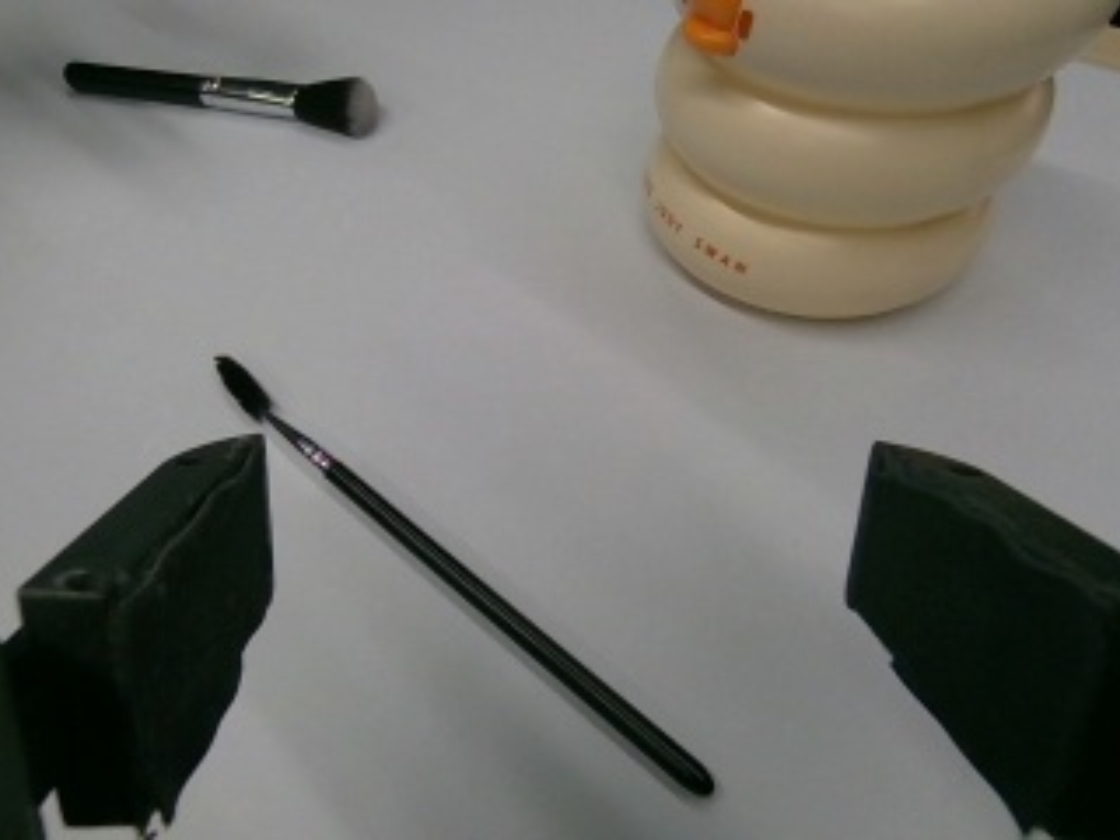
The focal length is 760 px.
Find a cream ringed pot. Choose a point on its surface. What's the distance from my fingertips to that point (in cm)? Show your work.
Where the fingertips would meet: pixel (544, 478), depth ~ 11.2 cm
Cream ringed pot: pixel (824, 166), depth ~ 18.2 cm
Ahead = object depth - fingertip depth = 18.2 - 11.2 = 7.0 cm
Right of the fingertips ~ 7.3 cm
Down from the fingertips ~ -7.0 cm
Distance = sqrt(ahead**2 + right**2 + down**2) = sqrt(7.0**2 + 7.3**2 + (-7.0)**2) = 12.3 cm
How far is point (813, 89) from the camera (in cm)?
17.1
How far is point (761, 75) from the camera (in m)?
0.176
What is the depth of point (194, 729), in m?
0.074
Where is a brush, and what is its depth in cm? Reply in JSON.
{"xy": [575, 677], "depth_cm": 16.0}
